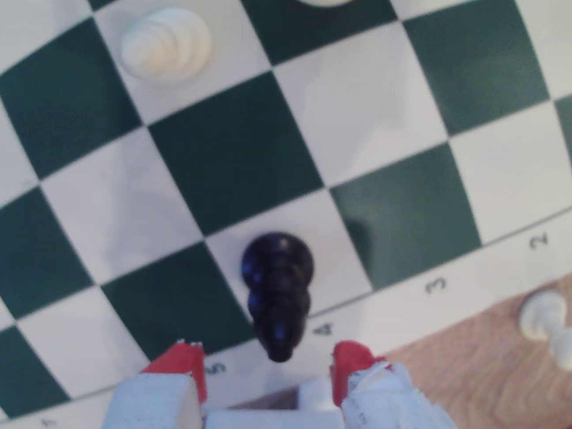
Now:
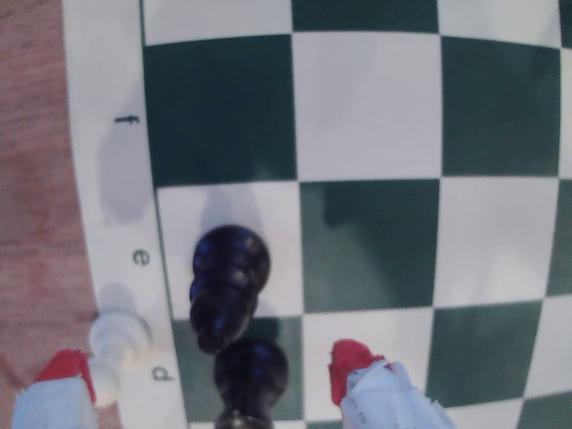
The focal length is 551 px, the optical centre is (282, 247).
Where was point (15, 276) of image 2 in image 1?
out of view
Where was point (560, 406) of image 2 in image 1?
[41, 66]
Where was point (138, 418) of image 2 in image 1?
out of view
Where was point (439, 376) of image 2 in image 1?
out of view
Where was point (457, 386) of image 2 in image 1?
out of view
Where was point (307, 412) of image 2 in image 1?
out of view
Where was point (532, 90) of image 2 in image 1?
out of view
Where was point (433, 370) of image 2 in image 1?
out of view
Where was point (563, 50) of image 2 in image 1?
out of view
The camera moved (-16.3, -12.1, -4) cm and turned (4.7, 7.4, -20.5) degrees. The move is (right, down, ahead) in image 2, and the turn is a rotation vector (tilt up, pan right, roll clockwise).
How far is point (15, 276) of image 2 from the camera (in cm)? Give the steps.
Match in image 1: out of view, so can't triangulate
Depth ≈ 14.7 cm
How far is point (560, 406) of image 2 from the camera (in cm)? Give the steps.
Match in image 1: (41, 66)
Lens distortion: too large to triangulate
Depth ≈ 16.6 cm
